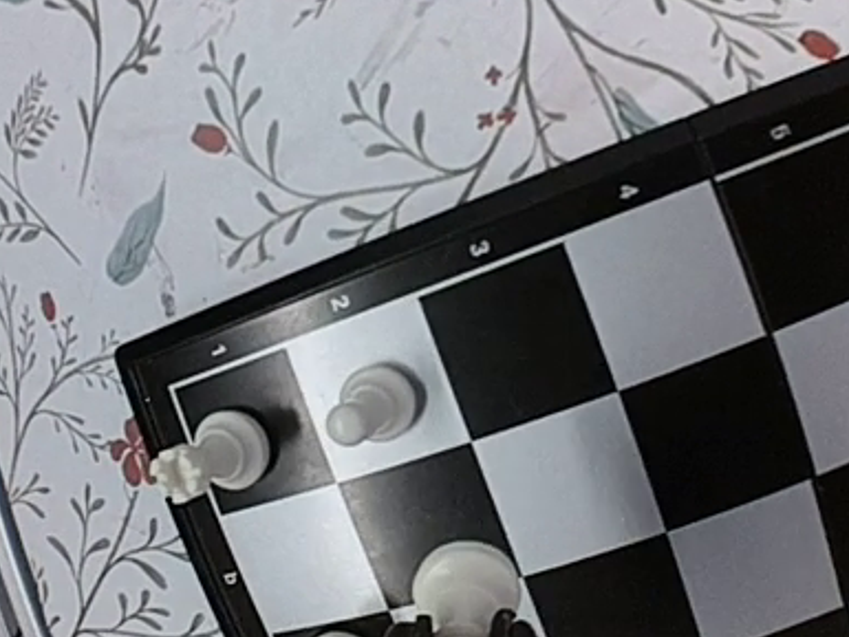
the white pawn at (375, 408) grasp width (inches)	0.6
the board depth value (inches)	5.4
